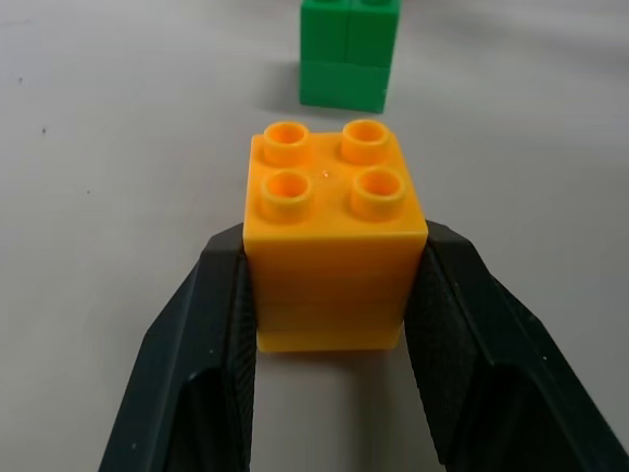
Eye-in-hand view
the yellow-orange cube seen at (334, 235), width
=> Approx. 3 centimetres
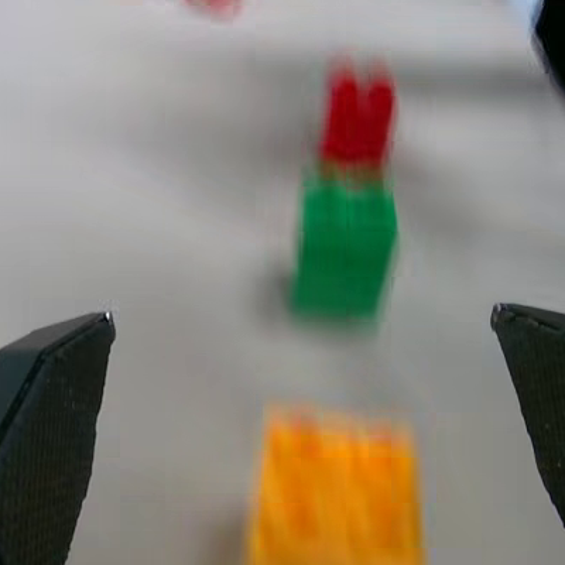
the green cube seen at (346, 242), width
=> Approx. 3 centimetres
